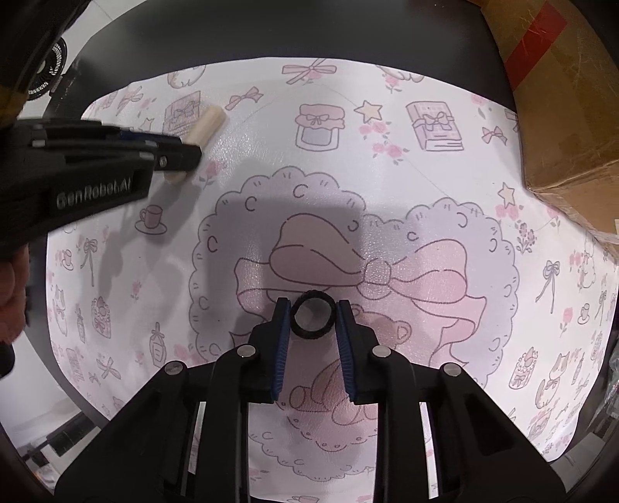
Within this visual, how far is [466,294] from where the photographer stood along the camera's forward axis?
0.124 meters

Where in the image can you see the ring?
(311,314)

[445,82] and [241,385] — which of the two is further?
[445,82]

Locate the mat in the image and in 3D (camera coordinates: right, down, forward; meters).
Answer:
(387, 185), at (0.045, -0.035, 0.133)

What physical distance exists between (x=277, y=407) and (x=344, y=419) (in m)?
0.046

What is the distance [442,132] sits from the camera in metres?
0.131

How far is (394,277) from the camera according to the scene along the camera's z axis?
130mm

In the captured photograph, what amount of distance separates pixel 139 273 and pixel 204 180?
8.7 cm

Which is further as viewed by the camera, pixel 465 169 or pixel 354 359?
pixel 465 169

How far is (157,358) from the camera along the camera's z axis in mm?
141

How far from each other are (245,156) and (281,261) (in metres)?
0.071

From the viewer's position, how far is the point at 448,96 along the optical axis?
0.131 meters

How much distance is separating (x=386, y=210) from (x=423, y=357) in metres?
0.094

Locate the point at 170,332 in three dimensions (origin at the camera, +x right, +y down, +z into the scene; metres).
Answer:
(-0.100, 0.062, 0.141)

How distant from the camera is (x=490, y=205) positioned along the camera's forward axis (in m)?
0.125

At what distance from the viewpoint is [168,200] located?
14.6 cm

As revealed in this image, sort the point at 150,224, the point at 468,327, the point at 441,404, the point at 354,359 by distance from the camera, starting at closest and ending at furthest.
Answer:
the point at 441,404 → the point at 354,359 → the point at 468,327 → the point at 150,224

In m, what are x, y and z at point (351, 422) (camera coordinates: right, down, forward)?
(0.028, 0.120, 0.126)

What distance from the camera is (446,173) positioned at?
0.425ft
